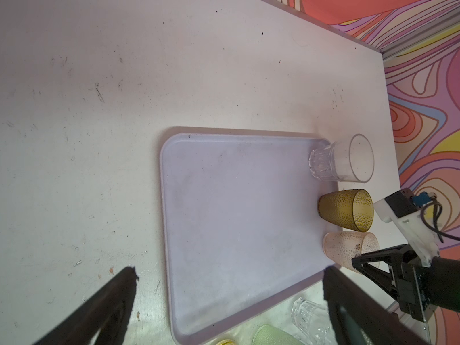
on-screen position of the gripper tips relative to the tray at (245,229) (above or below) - Below
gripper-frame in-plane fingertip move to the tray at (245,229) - Right: 3 centimetres and down: 14 centimetres
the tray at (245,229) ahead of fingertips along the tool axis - 18 centimetres
